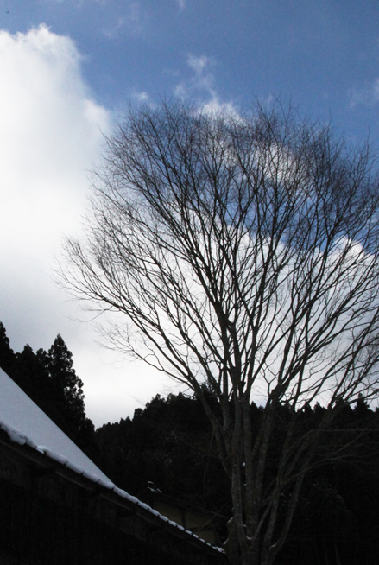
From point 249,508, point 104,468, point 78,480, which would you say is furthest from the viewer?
point 104,468

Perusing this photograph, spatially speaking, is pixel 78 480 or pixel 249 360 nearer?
pixel 78 480

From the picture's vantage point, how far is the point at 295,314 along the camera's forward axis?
8.76 meters

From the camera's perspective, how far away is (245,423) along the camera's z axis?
8.80 metres

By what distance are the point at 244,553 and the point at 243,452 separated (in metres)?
1.39

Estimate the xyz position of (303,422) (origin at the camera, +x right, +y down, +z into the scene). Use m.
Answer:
(1.69, 2.08, 8.88)

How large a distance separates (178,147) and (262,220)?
170 cm

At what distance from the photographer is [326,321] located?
879 cm

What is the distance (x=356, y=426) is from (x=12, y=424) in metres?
5.44

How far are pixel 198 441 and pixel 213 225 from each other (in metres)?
3.72

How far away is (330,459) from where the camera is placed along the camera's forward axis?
8874mm

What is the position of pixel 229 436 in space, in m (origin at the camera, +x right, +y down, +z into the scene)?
(0.60, 2.33, 8.96)

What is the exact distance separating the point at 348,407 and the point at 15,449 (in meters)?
6.26

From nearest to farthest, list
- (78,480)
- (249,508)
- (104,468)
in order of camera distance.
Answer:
1. (78,480)
2. (249,508)
3. (104,468)

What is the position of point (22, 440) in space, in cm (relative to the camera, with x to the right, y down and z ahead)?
(-132, 124, 462)

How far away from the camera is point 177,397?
36.0ft

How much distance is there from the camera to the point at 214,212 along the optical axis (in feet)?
29.2

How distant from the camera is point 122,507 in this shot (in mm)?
6717

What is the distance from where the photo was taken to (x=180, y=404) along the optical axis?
15000 mm

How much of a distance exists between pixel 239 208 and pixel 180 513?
53.6ft

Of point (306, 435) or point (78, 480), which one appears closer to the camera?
point (78, 480)

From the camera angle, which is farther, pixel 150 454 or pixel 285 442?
pixel 150 454

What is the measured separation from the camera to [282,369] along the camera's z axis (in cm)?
885
